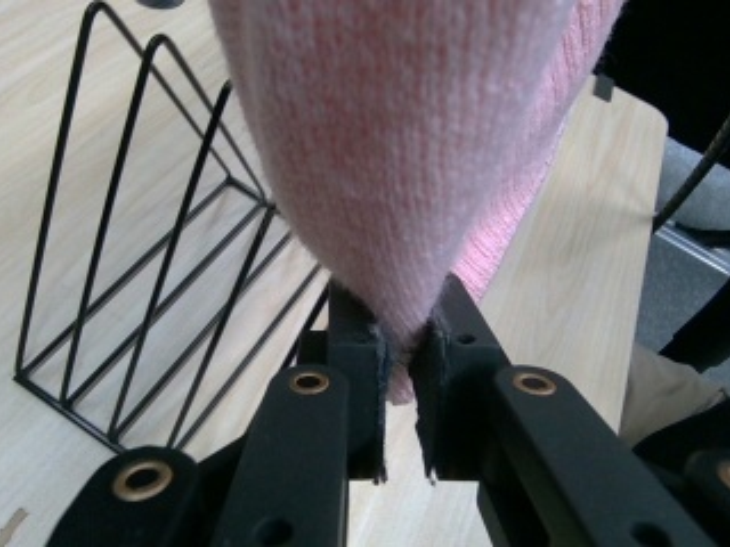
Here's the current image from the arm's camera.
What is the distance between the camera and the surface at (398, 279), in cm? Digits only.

8.5

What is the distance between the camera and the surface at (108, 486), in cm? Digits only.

5.4

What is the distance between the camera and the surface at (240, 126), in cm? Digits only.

40.6

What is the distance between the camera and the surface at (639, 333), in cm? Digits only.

121.7

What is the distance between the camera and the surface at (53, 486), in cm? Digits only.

24.4

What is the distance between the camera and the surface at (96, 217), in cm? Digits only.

32.8

